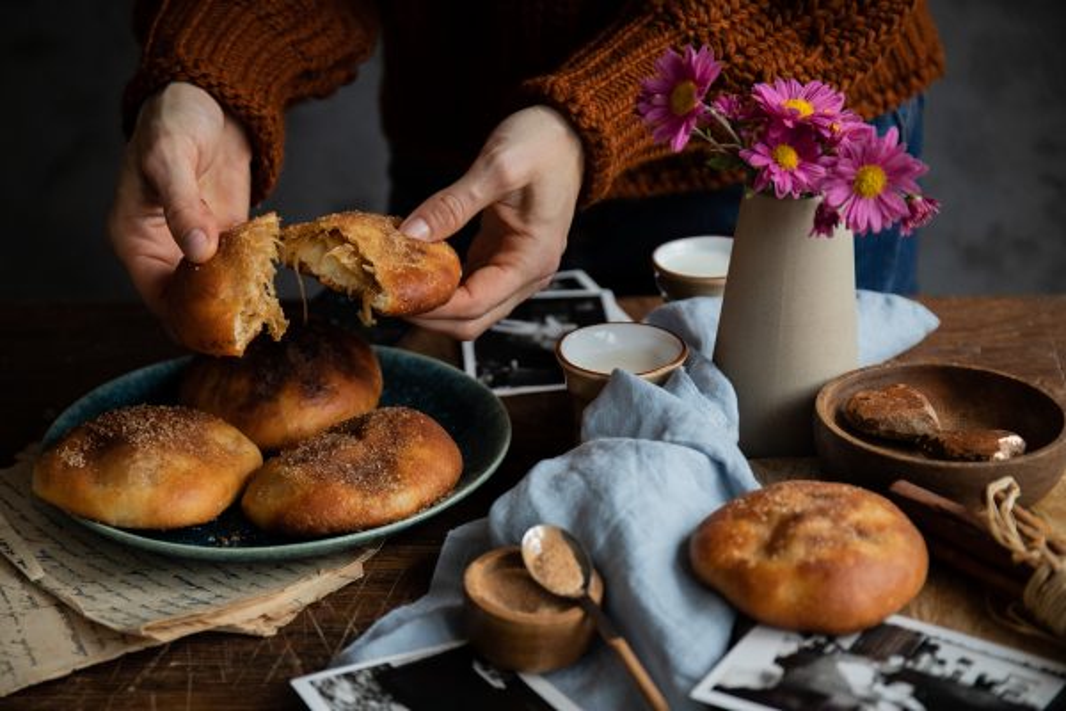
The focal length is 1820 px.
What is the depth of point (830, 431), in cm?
88.4
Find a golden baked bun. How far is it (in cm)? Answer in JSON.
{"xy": [148, 468], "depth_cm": 86.8}
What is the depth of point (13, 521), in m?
0.915
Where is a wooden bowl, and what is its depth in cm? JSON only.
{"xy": [523, 615], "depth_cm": 76.8}
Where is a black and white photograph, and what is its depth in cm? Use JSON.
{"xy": [533, 340], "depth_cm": 113.4}
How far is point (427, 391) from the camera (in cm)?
103.5
